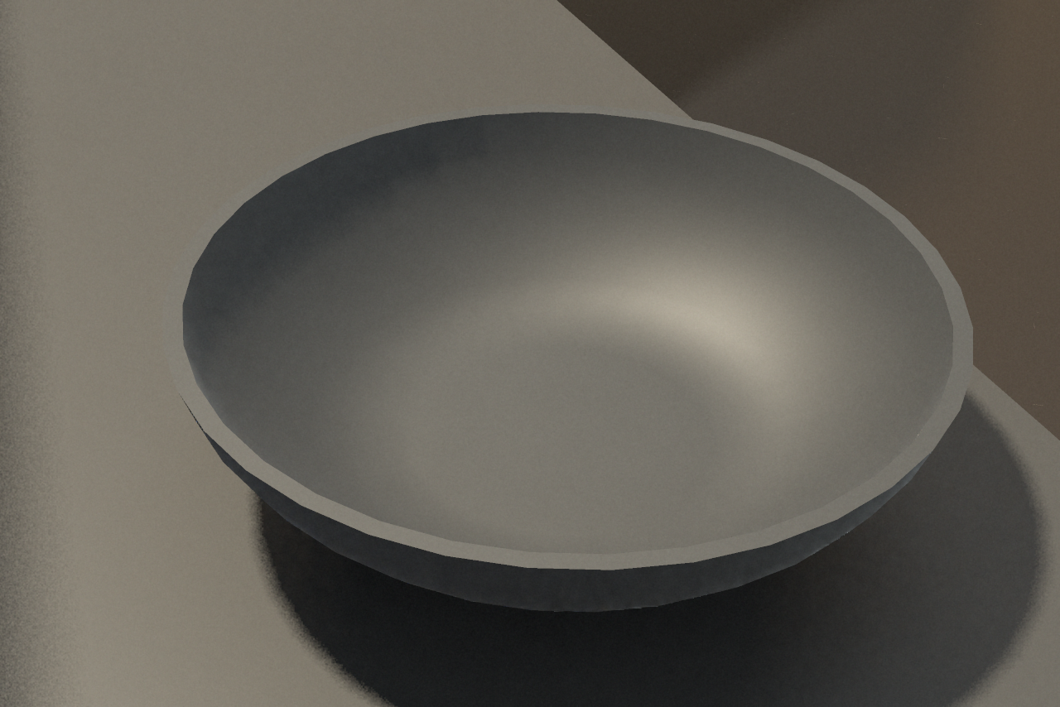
Prompt: How far from the bowl @ (566, 353) is point (802, 161)?
Response: 5.3 centimeters

Prompt: Estimate how far from the lens the bowl @ (566, 353) is.
Response: 32.3 centimeters

Prompt: Report the depth value at point (802, 161).
Response: 32.4 centimeters

Prompt: Camera-to-point (215, 526) range?
Response: 29.1 centimeters

Prompt: I'd like the distance from the camera to point (550, 483).
Response: 29.5 centimeters

Prompt: depth of point (676, 539)
Response: 28.5 centimeters

Prompt: What distance separates point (824, 168) from the camera?
Response: 32.2 centimeters

Prompt: Tell me how far into the scene point (736, 436) sits, measured from the camera.
Response: 30.5 centimeters

